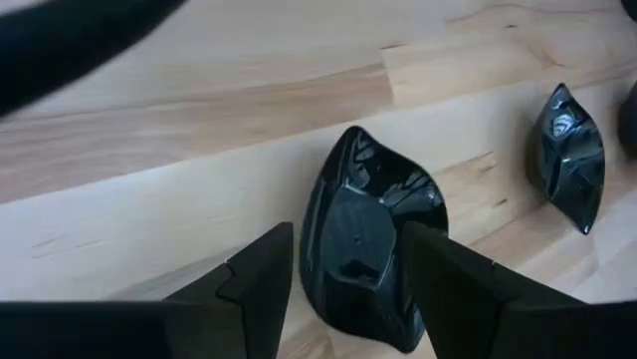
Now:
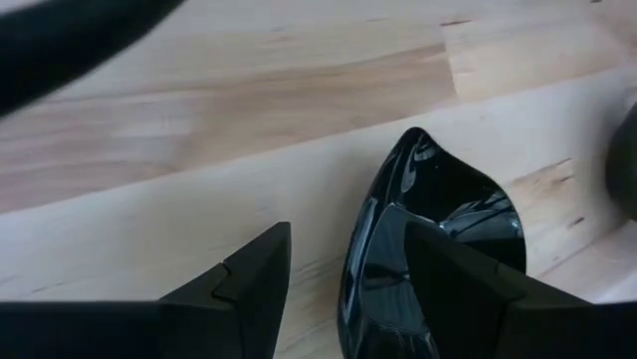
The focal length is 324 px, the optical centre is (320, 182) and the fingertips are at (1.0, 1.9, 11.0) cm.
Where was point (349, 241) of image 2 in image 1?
[306, 210]
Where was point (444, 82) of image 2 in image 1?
[384, 92]
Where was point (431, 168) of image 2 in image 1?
[369, 157]
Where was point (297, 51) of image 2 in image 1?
[268, 71]
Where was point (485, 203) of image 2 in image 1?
[408, 183]
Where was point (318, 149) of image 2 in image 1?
[284, 144]
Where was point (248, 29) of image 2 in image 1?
[230, 56]
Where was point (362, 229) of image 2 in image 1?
[314, 200]
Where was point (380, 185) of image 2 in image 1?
[329, 171]
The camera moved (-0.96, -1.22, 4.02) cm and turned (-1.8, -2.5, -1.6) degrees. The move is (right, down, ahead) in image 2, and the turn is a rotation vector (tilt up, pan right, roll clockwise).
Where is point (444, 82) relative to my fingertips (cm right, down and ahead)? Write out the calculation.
In image 1: (384, 92)
Lens distortion: small
With the camera's turn undone = (384, 92) rotated by (1.8, 2.5, 1.6) degrees = (402, 82)
Shift in x = 402 - 444 = -42 px
Pixels from centre = 402 - 320 = 82 px
Depth = (focal length * move right - pixels from centre * move ahead) / shift = (324 * (-0.96) - 82 * 4.02) / (-42) = (-311.04 - 329.64) / (-42) = -640.68 / (-42) = 15.3 cm
Right of the camera = (x - centre x) * depth / focal length = (444 - 320) * 15.3 / 324 = 5.9 cm
Down from the camera = (y - centre y) * depth / focal length = (82 - 182) * 15.3 / 324 = -4.7 cm
Offset = (right, down, depth) - fingertips = (5.9, -4.7, 15.3) - (1.0, 1.9, 11.0) = (4.9, -6.6, 4.3) cm
Would closing now pinch that exact spot? no
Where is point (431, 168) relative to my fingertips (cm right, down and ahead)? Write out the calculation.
In image 1: (369, 157)
Lens distortion: small
With the camera's turn undone = (369, 157) rotated by (1.8, 2.5, 1.6) degrees = (385, 148)
Shift in x = 385 - 431 = -46 px
Pixels from centre = 385 - 320 = 65 px
Depth = (focal length * move right - pixels from centre * move ahead) / shift = (324 * (-0.96) - 65 * 4.02) / (-46) = (-311.04 - 261.3) / (-46) = -572.34 / (-46) = 12.4 cm
Right of the camera = (x - centre x) * depth / focal length = (431 - 320) * 12.4 / 324 = 4.2 cm
Down from the camera = (y - centre y) * depth / focal length = (168 - 182) * 12.4 / 324 = -0.5 cm
Offset = (right, down, depth) - fingertips = (4.2, -0.5, 12.4) - (1.0, 1.9, 11.0) = (3.2, -2.4, 1.4) cm
Would closing now pinch that exact spot? no
